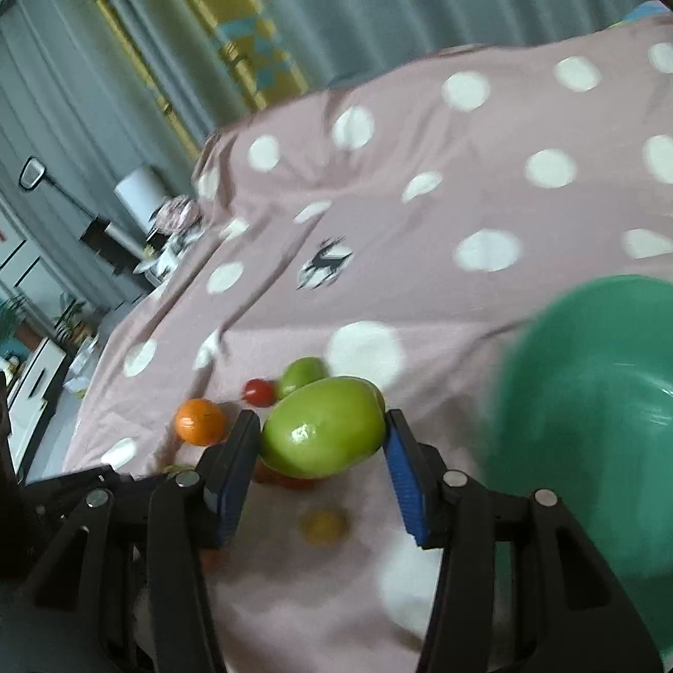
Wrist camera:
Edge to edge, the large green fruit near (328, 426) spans 1.2 inches.
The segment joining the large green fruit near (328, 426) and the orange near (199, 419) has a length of 8.1 inches.
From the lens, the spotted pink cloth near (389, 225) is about 15.5 inches away.
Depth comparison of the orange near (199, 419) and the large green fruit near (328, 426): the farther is the orange.
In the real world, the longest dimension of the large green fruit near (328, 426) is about 1.8 inches.
